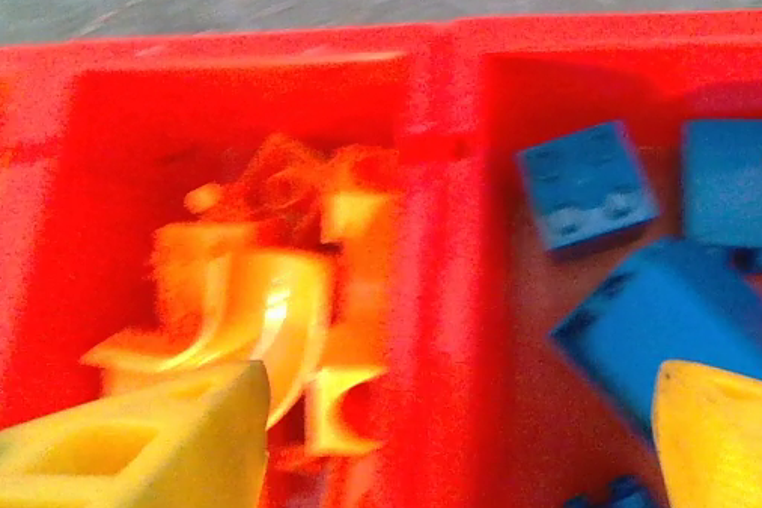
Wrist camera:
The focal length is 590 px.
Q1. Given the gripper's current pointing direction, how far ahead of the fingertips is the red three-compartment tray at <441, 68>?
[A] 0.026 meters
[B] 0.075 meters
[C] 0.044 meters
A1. B

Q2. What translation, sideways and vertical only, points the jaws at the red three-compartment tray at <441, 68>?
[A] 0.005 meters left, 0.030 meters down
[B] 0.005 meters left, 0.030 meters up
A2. B

